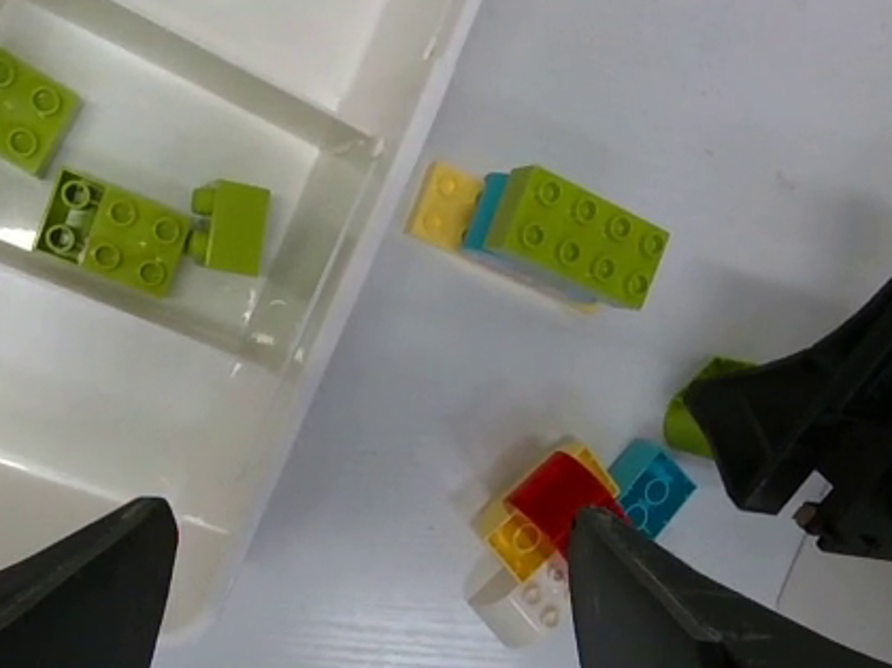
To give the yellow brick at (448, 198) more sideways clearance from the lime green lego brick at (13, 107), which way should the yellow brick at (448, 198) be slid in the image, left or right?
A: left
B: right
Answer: B
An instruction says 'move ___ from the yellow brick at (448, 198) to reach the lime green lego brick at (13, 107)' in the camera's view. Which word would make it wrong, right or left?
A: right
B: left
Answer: A
